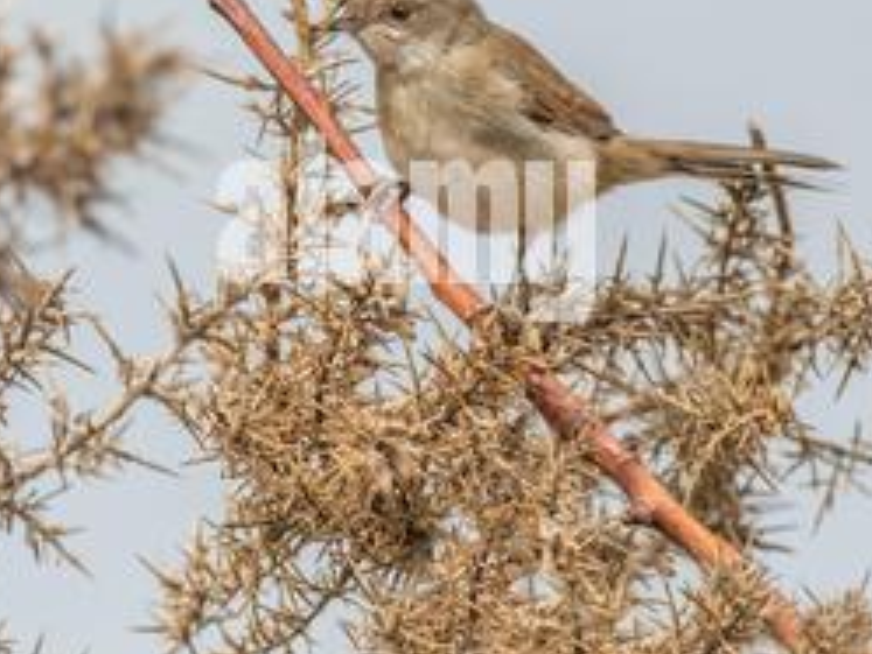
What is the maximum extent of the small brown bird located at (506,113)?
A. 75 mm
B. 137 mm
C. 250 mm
B.

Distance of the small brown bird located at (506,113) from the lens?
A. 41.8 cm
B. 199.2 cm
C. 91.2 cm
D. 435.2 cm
C.

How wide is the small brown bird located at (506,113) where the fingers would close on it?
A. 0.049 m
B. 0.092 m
A.

